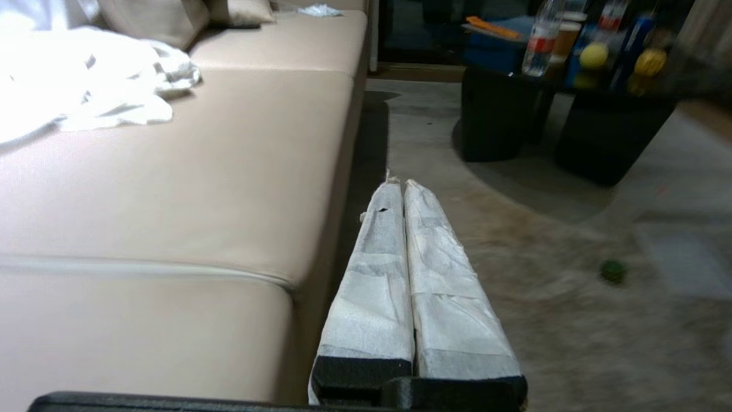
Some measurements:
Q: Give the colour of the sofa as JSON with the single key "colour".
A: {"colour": "beige"}
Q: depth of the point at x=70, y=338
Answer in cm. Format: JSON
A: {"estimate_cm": 36.4}
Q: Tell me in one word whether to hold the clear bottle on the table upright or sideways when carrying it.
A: Upright
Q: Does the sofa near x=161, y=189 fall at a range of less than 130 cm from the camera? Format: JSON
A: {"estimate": true}
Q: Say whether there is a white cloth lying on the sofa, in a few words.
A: Yes, there is one.
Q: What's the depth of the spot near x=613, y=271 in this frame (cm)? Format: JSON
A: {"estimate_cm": 101.0}
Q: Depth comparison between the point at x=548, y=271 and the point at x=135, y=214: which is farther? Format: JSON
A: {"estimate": "point at x=548, y=271"}
